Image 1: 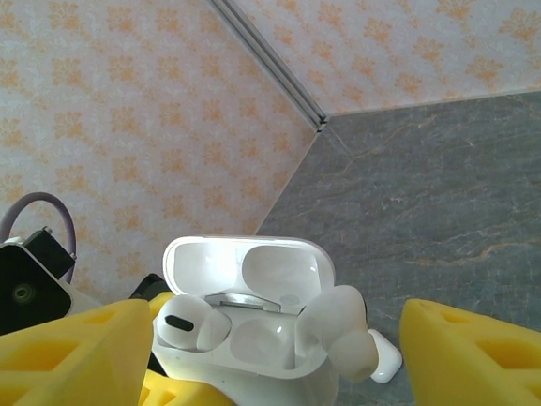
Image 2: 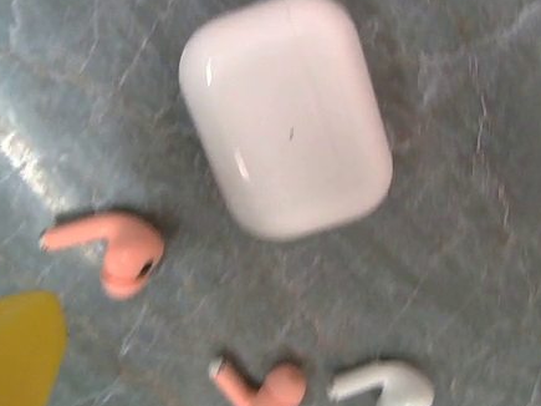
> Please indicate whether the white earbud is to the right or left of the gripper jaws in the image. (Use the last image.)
right
